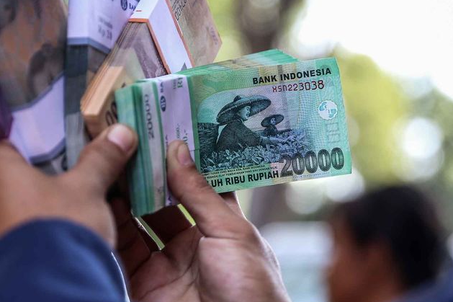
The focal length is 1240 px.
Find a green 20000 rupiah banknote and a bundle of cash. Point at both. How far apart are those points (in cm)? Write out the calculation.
Green 20000 rupiah banknote: at (237, 125), depth ≈ 73.0 cm
Bundle of cash: at (99, 0), depth ≈ 68.4 cm
Gap across the image ≈ 10.3 cm
Depth gap = 73.0 - 68.4 = 4.6 cm
Straight-line distance = √(gap across the image² + depth gap²) = √(10.3² + 4.6²) = 11.3 cm
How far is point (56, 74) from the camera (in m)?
0.665
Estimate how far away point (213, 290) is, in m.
0.697
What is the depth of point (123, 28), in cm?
69.4
